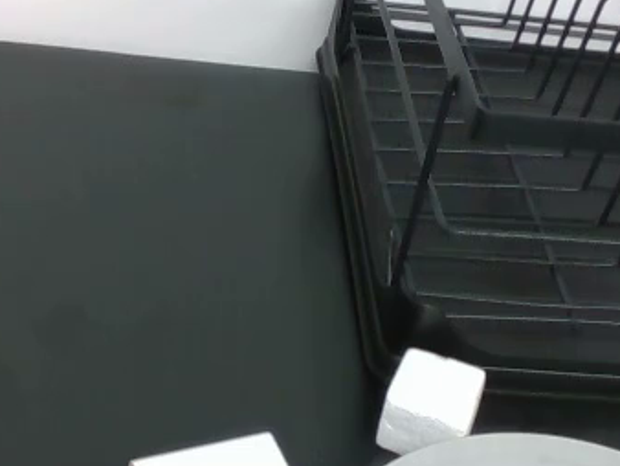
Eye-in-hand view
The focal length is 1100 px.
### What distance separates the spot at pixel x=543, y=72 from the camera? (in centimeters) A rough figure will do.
71 centimeters from the camera.

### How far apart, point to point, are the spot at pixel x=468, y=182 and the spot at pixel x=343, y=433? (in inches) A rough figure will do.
~8 inches

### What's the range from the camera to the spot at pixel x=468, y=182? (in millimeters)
591 millimeters or so.

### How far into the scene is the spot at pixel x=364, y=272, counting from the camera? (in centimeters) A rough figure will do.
52 centimeters, roughly.

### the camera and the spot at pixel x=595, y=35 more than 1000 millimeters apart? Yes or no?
No.

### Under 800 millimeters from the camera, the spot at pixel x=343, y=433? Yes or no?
Yes.

